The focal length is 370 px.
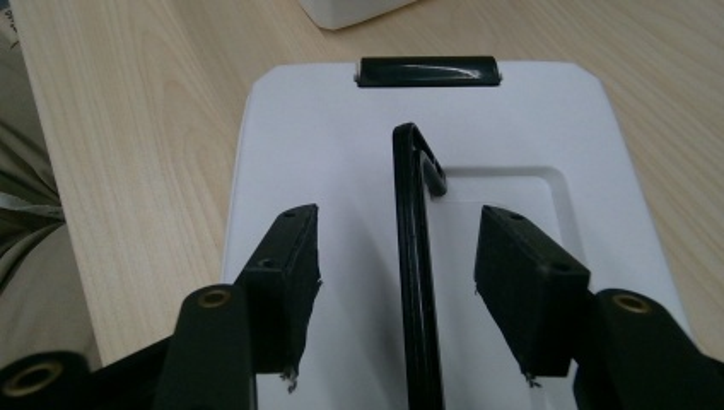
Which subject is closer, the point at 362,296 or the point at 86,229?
the point at 362,296

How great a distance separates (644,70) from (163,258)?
0.287 meters

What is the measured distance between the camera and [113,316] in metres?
0.166

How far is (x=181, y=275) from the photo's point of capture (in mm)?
173

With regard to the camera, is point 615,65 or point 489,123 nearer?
point 489,123

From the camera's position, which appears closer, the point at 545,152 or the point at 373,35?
the point at 545,152

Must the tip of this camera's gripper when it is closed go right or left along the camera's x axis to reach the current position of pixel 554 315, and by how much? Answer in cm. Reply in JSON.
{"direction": "right", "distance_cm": 2.8}

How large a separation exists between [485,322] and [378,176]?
72 millimetres

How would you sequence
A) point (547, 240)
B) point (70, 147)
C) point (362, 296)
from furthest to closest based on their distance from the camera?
point (70, 147) → point (362, 296) → point (547, 240)

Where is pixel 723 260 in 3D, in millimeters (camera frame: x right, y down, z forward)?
(171, 26, 175)

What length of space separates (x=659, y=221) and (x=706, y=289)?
1.38 inches

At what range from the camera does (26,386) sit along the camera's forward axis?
0.053 meters

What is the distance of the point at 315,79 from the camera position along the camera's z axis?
17.8cm

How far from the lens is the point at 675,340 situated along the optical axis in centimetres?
5.8

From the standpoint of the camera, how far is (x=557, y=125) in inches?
6.70

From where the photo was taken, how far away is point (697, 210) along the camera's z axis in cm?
18.5

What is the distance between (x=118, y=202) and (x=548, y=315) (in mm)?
197

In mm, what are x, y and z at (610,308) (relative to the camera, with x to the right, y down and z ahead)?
(44, 18, 65)

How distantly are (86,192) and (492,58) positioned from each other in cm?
21.4

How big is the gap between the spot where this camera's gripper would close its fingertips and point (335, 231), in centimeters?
4.5

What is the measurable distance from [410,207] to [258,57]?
172 millimetres

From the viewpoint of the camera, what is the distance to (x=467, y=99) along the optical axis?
6.86 inches

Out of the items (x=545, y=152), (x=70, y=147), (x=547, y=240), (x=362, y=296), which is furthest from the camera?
(x=70, y=147)

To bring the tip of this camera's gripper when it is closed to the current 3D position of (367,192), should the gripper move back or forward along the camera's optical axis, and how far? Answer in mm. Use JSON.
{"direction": "forward", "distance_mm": 46}

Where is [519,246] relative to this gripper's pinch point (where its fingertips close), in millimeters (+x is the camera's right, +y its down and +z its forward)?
(25, 2, -34)

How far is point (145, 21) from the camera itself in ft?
0.759

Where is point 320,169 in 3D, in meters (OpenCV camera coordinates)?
(-0.018, -0.015, 0.162)
